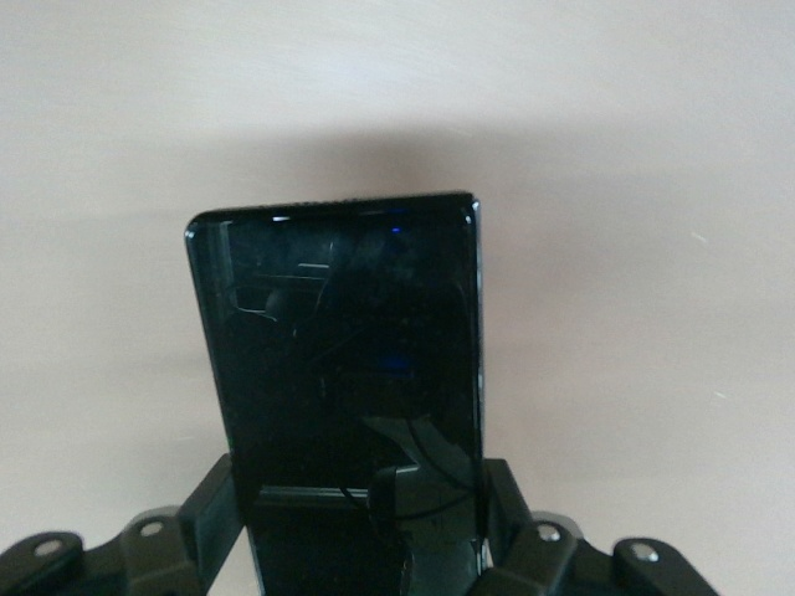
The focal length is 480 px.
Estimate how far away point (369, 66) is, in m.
0.185
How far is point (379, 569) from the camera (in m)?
0.135
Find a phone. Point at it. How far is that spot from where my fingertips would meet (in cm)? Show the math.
Where the fingertips would meet: at (369, 474), depth ≈ 16.4 cm
Phone: at (340, 307), depth ≈ 11.4 cm
Ahead = object depth - fingertip depth = 11.4 - 16.4 = -5.0 cm
Right of the fingertips ≈ -0.3 cm
Down from the fingertips ≈ -5.8 cm
Straight-line distance = sqrt(ahead^2 + right^2 + down^2) = sqrt((-5.0)^2 + (-0.3)^2 + (-5.8)^2) = 7.7 cm
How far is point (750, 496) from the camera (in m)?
0.267
